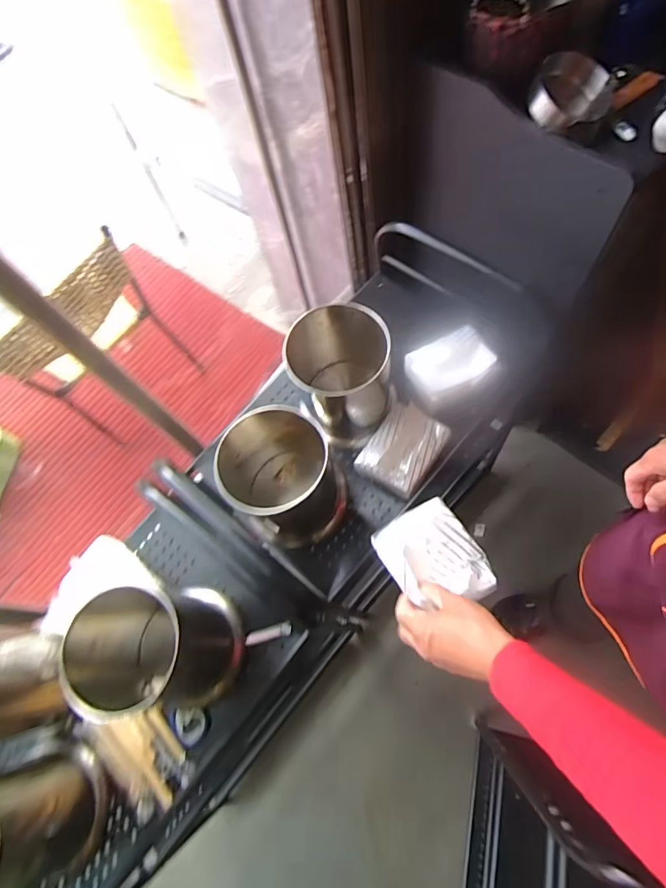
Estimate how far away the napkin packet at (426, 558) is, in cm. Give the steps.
Endpoints: (415, 507), (478, 601)
True size ~ 11.9 cm
Apparent size = sqrt((478 - 415)**2 + (601 - 507)**2) = 113 px
Focal length ~ 470 px
Depth = focal length * true size / apparent size = 470 * 11.9 / 113 = 49.5 cm
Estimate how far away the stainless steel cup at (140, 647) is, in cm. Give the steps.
Endpoints: (60, 652), (245, 652)
True size ~ 22.1 cm
Apparent size = 245 - 60 = 185 px
Depth = focal length * true size / apparent size = 470 * 22.1 / 185 = 56.1 cm
